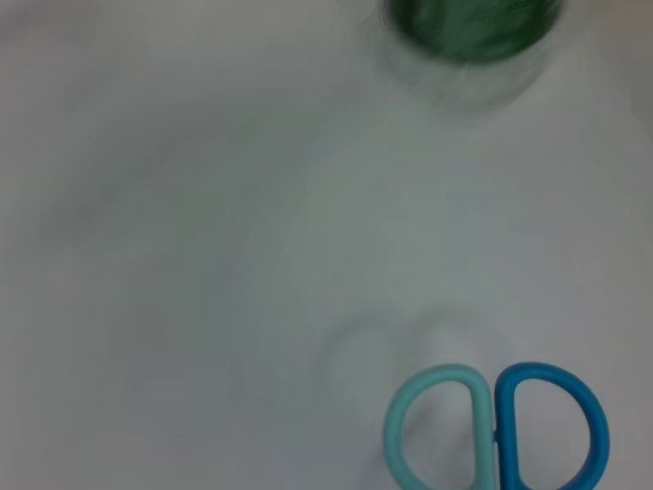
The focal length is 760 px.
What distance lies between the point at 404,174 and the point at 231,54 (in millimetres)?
77

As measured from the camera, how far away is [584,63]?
0.254 m

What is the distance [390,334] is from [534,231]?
54mm

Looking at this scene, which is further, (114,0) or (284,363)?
(114,0)

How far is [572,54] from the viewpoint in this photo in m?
0.256

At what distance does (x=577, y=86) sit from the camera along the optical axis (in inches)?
9.89

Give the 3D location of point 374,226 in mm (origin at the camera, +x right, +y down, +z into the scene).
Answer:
(15, -6, 240)

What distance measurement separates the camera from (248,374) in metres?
0.227

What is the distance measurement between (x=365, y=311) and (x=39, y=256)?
0.351ft

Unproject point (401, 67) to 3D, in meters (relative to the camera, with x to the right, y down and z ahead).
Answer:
(0.025, -0.060, 0.259)

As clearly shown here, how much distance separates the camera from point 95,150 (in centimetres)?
25.9

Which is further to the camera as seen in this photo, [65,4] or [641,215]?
[65,4]

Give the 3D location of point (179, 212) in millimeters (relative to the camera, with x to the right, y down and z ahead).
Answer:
(-48, -10, 248)

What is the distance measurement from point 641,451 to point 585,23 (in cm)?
14.0

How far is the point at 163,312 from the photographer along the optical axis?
0.236 metres

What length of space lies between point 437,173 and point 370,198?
0.075ft

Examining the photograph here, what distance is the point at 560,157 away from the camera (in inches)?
9.56

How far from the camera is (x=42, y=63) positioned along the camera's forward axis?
0.275 metres

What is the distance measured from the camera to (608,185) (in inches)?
9.38

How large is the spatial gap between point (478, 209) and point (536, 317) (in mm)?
38

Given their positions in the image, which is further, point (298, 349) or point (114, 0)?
point (114, 0)
